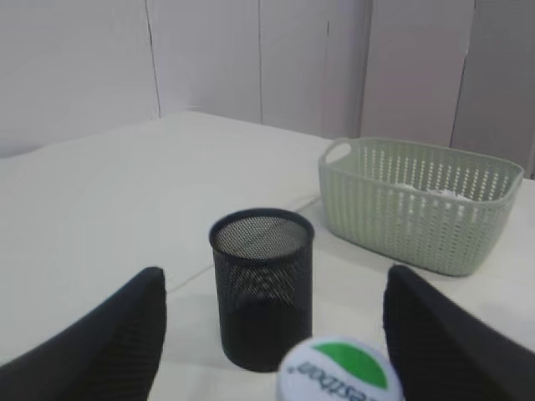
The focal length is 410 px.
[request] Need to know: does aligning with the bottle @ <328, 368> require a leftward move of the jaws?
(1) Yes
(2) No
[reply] (2) No
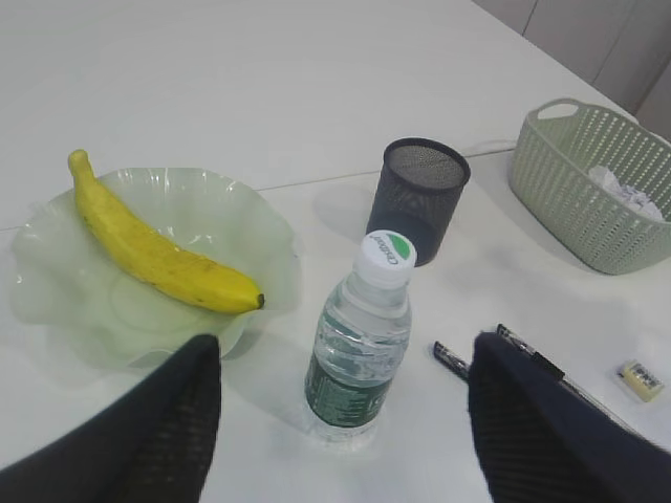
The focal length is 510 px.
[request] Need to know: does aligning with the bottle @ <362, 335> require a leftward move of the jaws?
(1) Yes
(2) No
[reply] (2) No
